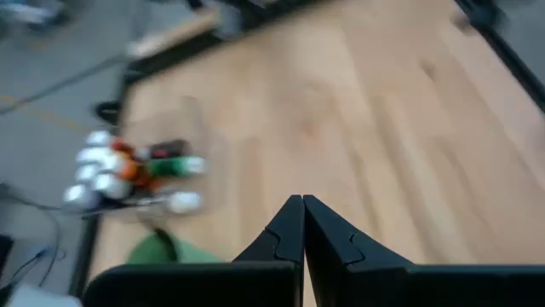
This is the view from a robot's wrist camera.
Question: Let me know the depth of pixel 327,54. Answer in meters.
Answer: Around 0.517 m.

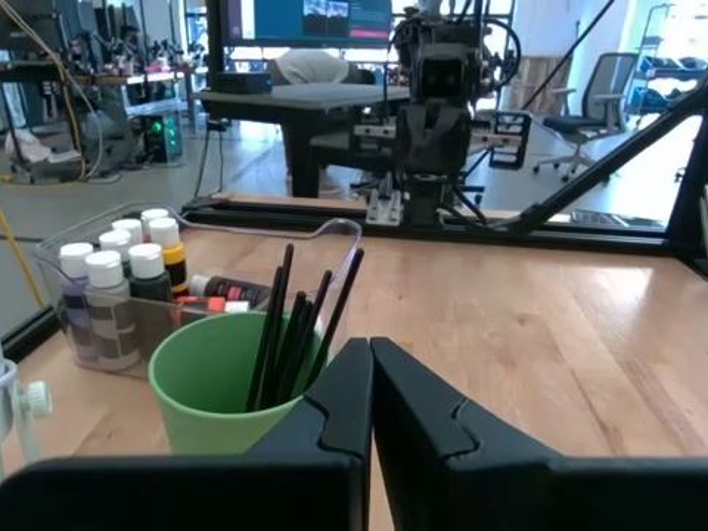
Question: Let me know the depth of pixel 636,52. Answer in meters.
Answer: Around 4.635 m.

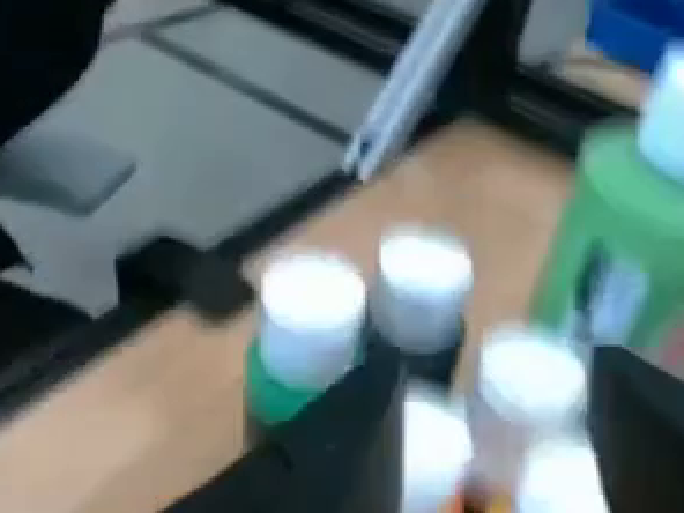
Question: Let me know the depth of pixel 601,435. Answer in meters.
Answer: Around 0.096 m.

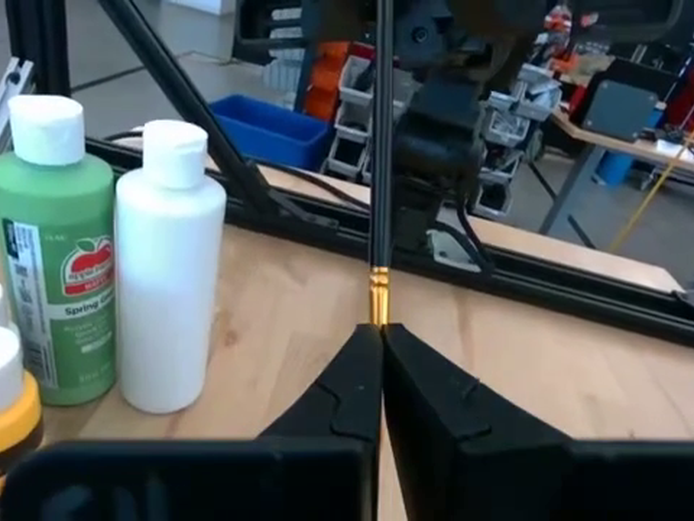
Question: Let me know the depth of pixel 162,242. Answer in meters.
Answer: Around 0.207 m.

